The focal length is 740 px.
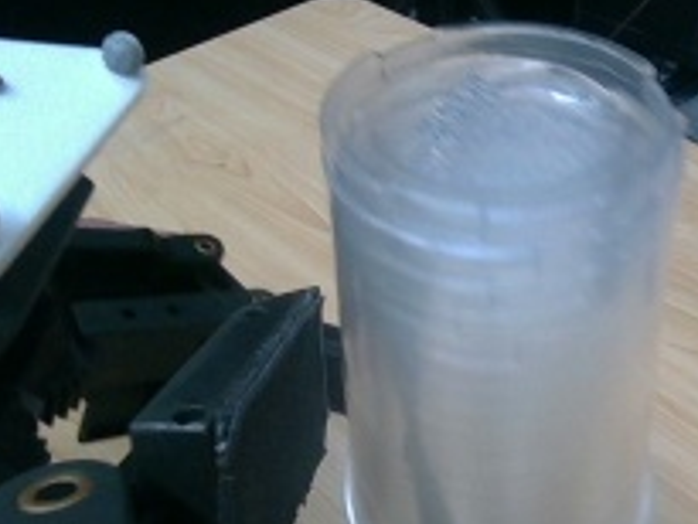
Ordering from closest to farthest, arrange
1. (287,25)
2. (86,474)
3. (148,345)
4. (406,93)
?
(86,474) < (406,93) < (148,345) < (287,25)

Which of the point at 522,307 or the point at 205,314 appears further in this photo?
the point at 205,314

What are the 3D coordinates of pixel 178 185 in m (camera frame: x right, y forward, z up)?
(-0.091, 0.433, 0.042)

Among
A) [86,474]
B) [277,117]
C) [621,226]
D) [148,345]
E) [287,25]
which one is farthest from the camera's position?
[287,25]

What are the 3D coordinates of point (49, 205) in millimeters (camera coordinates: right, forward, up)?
(-39, 108, 7)

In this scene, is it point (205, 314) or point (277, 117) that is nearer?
point (205, 314)

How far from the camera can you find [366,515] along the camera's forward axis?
0.151 meters

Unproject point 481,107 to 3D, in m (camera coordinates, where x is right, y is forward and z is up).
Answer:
(0.020, 0.112, 0.024)

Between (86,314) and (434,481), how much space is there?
8.7 cm

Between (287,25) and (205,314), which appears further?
(287,25)

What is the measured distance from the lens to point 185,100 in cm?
50.4

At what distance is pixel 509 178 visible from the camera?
9.9 centimetres

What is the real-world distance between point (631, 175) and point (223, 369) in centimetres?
5.9

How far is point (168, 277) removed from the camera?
19.0 cm

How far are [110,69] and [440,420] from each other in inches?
3.17

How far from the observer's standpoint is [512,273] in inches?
3.81

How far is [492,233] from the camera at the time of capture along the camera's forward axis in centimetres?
9.3

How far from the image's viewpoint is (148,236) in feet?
0.625

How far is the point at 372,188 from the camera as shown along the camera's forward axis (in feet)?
0.337

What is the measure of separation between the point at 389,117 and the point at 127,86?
0.048 m

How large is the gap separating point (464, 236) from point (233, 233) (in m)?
0.311

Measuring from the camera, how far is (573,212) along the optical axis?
0.094 m
